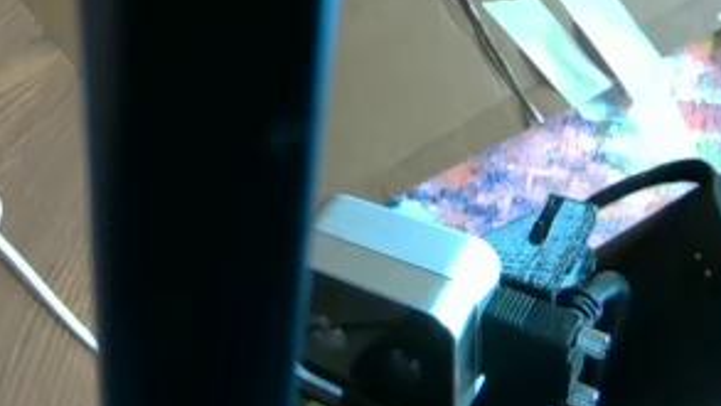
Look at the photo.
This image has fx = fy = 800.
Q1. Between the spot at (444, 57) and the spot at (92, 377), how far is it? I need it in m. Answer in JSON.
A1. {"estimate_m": 0.552}

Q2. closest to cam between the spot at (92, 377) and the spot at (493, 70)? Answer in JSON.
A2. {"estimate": "spot at (92, 377)"}

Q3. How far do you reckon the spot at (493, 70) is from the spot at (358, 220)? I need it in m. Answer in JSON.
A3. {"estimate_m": 0.852}

